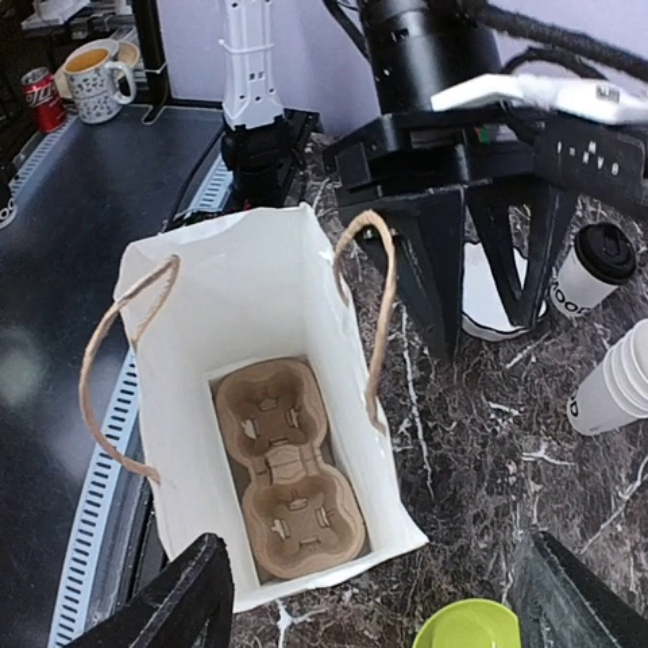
tool tip to the brown cup holder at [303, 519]	37.1 centimeters
axial distance tip to the green bowl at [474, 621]	16.0 centimeters
the green bowl left-right relation to gripper	right
the paper bag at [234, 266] lateral offset from the jaws	left by 9.6 centimeters
Vertical direction from the tool axis to the green bowl in wrist view	down
